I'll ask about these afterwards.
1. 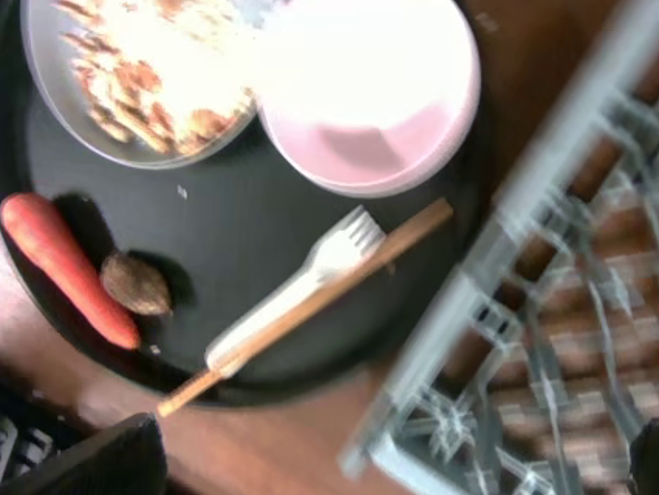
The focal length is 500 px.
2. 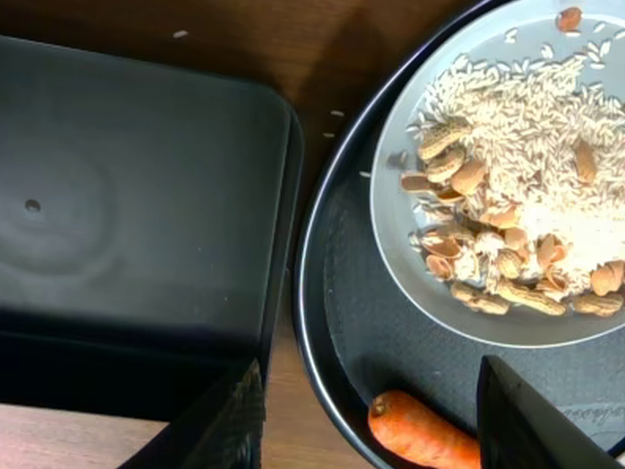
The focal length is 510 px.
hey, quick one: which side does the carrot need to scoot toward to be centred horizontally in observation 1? right
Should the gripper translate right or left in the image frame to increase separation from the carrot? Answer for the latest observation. left
